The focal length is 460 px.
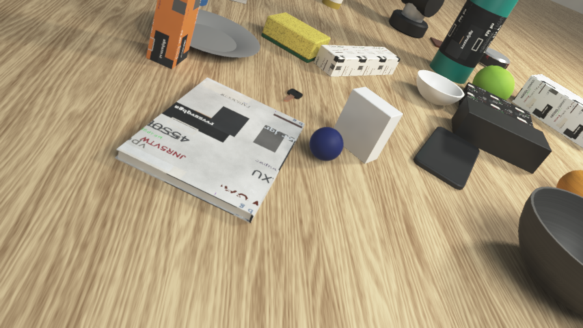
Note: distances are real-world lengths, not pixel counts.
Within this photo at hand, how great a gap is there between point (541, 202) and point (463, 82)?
0.51m

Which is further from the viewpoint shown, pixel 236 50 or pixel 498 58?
pixel 498 58

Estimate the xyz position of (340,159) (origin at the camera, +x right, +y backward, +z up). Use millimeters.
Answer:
(60, -557, 6)

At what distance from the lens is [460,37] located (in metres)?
0.94

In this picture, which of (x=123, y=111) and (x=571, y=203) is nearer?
(x=123, y=111)

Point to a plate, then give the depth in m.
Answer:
(222,36), 0.714 m

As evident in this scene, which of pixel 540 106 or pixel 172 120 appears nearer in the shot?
pixel 172 120

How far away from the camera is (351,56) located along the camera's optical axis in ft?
2.50

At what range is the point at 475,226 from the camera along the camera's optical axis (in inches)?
21.49

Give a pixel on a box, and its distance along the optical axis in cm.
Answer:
(500, 135), 71.9 cm

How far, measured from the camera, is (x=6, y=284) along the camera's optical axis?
0.942ft

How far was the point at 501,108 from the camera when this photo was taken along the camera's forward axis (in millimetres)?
846

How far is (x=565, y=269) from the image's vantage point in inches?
16.96

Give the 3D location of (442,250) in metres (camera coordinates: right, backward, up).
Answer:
(0.160, -0.483, -0.092)

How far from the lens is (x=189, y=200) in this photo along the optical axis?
406 millimetres

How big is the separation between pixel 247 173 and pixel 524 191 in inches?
17.67

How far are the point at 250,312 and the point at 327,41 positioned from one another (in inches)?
22.13

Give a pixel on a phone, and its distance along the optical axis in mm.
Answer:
(447, 157), 650 mm

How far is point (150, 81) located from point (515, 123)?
576mm

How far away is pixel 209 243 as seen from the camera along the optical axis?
37.5cm
